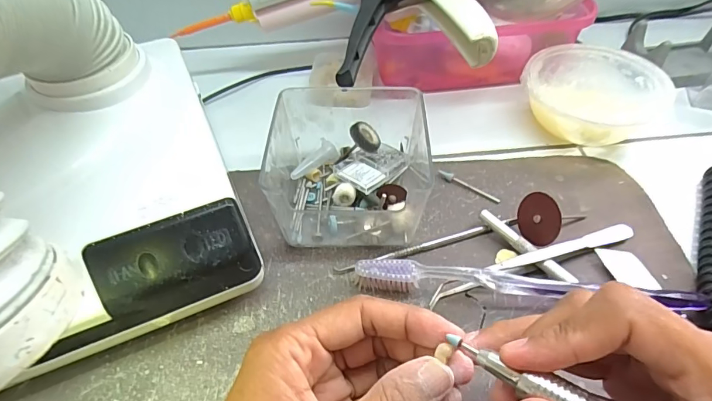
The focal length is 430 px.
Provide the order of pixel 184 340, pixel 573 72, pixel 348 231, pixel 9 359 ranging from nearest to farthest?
1. pixel 9 359
2. pixel 184 340
3. pixel 348 231
4. pixel 573 72

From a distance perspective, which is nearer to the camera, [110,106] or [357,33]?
[110,106]

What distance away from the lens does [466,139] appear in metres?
0.349

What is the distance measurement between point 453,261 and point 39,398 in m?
0.240

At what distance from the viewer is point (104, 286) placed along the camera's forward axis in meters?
0.200

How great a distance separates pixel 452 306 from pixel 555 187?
0.128 meters

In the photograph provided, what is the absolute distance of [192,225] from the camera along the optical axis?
211 millimetres

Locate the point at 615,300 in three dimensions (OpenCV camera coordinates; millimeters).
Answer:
(85, 33, 139)

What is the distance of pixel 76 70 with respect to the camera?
234 millimetres

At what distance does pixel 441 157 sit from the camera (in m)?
0.333

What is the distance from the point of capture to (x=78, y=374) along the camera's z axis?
22.7 centimetres

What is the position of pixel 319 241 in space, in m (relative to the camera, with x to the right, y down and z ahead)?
(-0.023, 0.026, 0.274)

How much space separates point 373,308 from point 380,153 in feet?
0.465

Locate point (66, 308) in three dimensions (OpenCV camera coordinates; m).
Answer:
(-0.090, 0.033, 0.133)

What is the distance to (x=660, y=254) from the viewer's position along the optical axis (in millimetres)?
266

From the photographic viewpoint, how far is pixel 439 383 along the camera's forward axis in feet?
0.550

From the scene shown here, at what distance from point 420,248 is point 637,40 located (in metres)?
0.297

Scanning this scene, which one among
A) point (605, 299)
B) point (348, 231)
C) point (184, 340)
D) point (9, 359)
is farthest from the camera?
point (348, 231)

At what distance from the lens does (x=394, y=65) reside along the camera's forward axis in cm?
38.3

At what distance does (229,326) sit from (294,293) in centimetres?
4.1

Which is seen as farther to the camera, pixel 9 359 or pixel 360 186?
pixel 360 186

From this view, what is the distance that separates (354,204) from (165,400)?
15.5 cm
